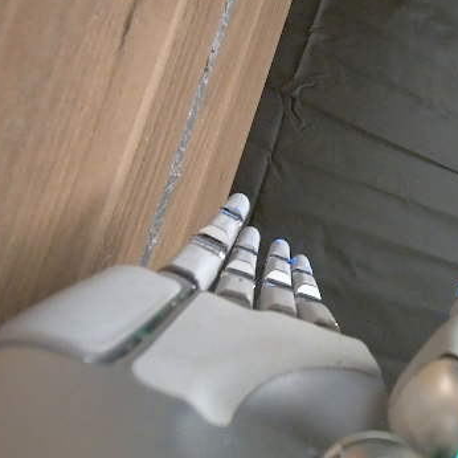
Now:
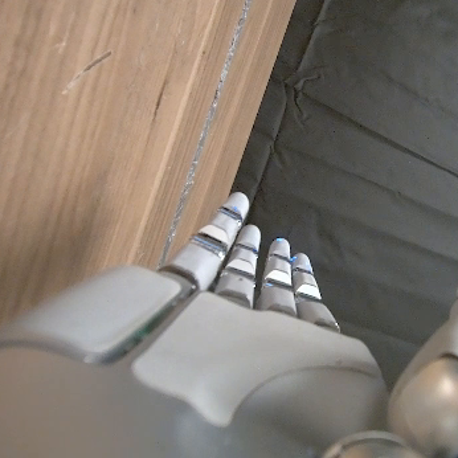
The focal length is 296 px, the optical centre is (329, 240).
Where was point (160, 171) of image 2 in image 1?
[134, 138]
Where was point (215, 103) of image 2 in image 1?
[205, 80]
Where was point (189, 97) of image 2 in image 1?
[173, 49]
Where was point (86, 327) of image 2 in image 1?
on the gripper
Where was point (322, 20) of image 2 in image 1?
[317, 28]
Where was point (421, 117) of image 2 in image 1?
[426, 119]
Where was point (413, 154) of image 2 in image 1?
[422, 158]
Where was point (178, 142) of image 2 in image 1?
[158, 107]
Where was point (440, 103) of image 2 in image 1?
[444, 105]
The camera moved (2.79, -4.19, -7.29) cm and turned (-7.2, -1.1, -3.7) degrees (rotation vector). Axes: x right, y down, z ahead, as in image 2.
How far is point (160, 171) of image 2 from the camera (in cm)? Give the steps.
Match in image 1: (134, 138)
Lens distortion: small, but non-square pixels can throw off triangulation
Depth by eye ≈ 27.3 cm
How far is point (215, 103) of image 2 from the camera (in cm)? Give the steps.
Match in image 1: (205, 80)
Lens distortion: small, but non-square pixels can throw off triangulation
Depth by eye ≈ 34.8 cm
